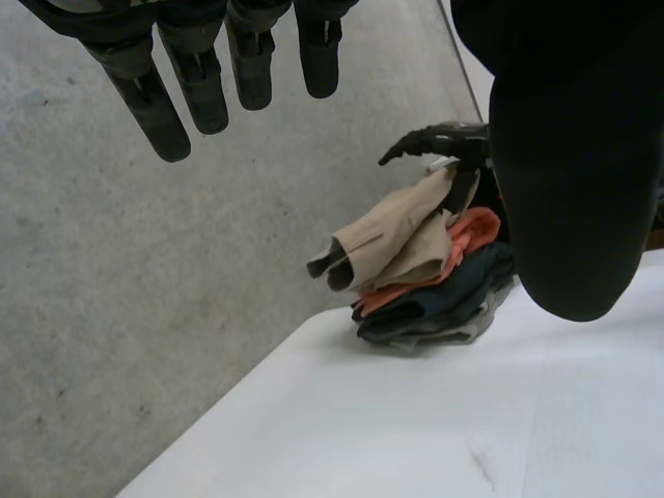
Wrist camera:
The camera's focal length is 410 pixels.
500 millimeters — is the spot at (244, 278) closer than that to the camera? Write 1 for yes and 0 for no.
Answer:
0
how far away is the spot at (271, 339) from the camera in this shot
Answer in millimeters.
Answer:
864 millimeters
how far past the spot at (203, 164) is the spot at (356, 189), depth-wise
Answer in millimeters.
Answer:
424 millimeters
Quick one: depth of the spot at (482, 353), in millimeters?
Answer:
514 millimeters
